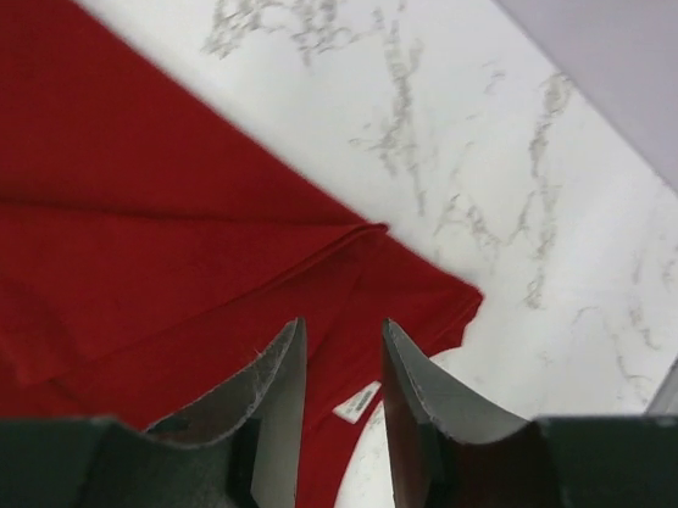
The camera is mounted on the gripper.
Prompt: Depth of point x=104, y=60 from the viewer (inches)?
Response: 9.0 in

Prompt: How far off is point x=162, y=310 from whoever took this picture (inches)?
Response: 9.3 in

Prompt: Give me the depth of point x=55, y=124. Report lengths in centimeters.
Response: 22.3 cm

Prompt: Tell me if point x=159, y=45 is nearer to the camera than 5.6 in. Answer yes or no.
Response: No

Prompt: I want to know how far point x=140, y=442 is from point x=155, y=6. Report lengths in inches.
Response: 10.0 in

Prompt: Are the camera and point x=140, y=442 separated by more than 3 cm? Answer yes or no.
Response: Yes

